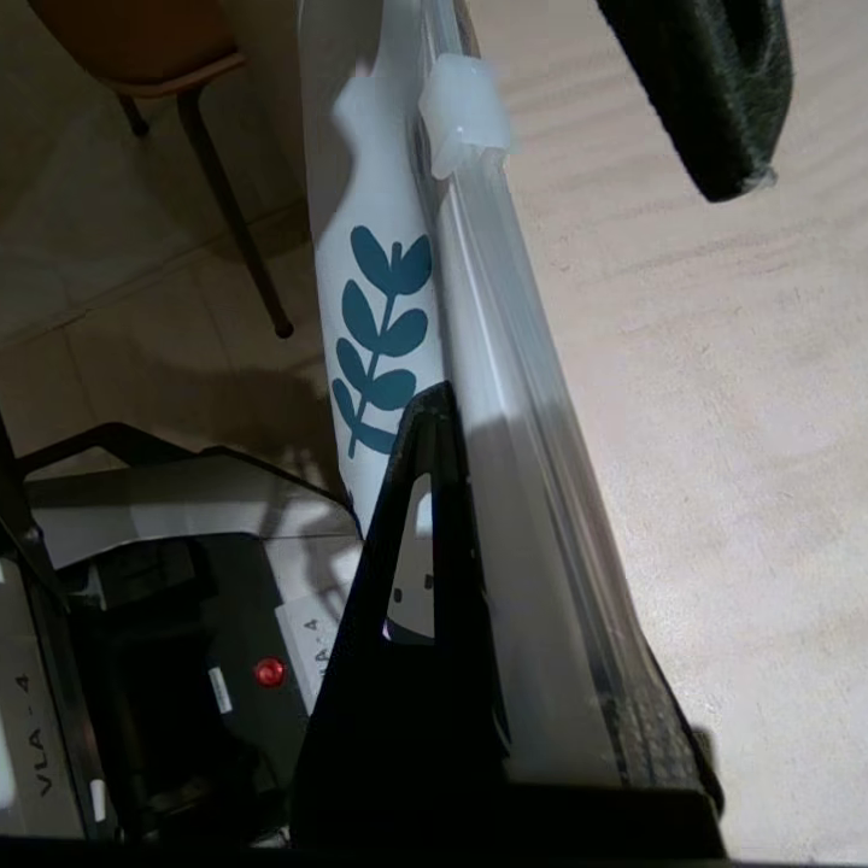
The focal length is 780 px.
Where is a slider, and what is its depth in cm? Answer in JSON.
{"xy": [462, 115], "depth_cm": 7.7}
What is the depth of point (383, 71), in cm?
12.4
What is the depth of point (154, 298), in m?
1.091
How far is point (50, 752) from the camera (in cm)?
39.5
